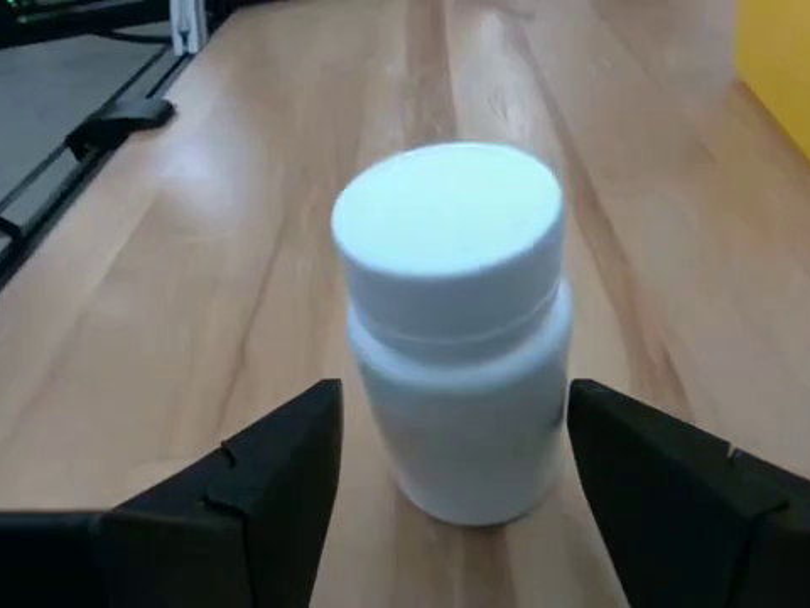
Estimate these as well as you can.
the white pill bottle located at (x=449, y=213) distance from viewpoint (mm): 83
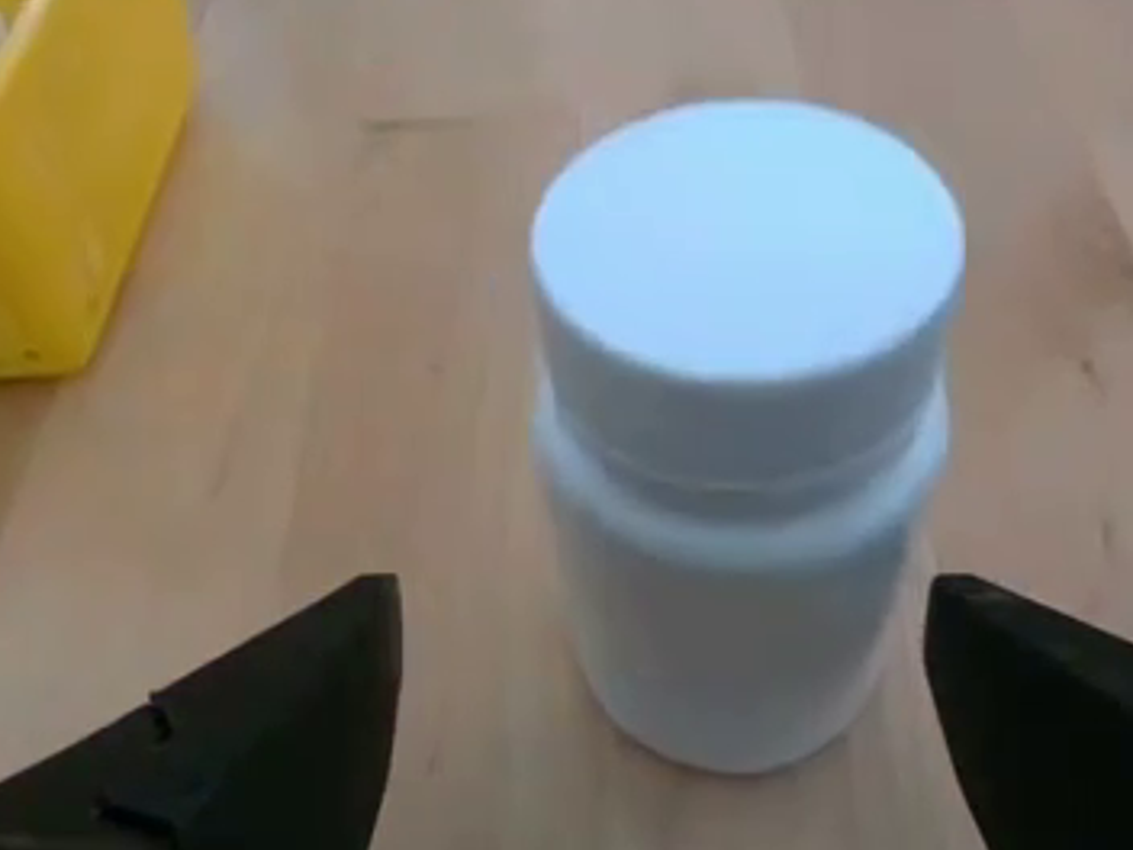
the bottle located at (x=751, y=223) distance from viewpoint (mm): 90
